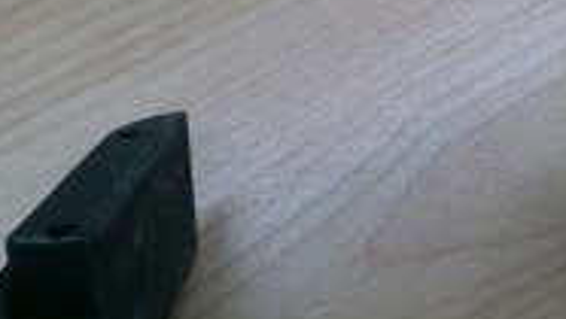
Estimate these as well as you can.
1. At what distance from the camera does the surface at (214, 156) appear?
~116 mm
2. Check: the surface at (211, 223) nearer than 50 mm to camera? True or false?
false
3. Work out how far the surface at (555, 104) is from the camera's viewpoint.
~115 mm
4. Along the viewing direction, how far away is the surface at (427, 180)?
~110 mm
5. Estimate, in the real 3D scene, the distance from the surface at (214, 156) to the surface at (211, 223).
~12 mm
